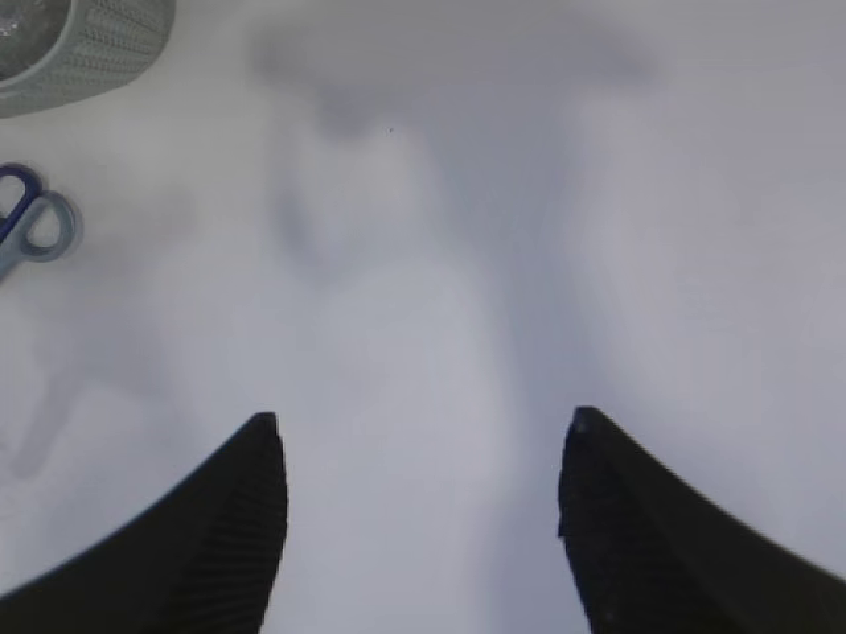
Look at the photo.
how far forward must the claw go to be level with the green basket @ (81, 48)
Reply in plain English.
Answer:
Moving straight along its axis, the tool tip reaches the level of the green basket @ (81, 48) after 14.9 centimetres.
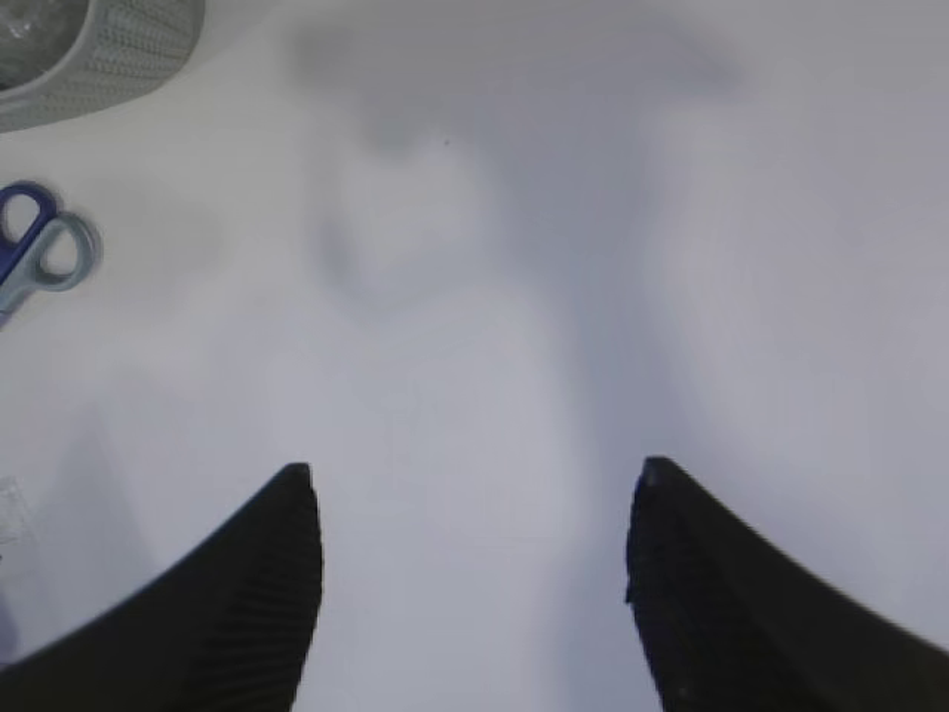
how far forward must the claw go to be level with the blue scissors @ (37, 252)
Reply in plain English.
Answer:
Moving straight along its axis, the tool tip reaches the level of the blue scissors @ (37, 252) after 22.0 centimetres.
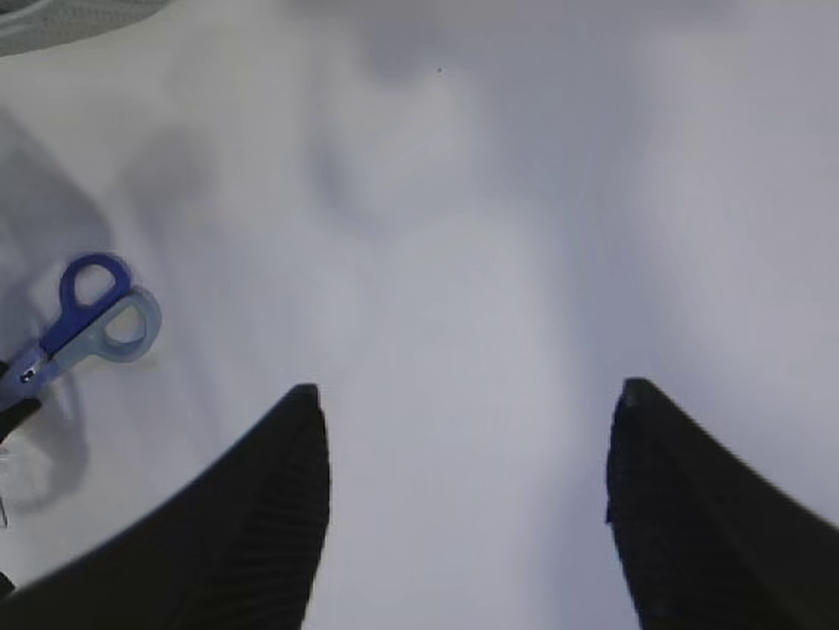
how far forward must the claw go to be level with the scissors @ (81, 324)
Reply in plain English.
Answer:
Moving straight along its axis, the tool tip reaches the level of the scissors @ (81, 324) after 19.1 centimetres.
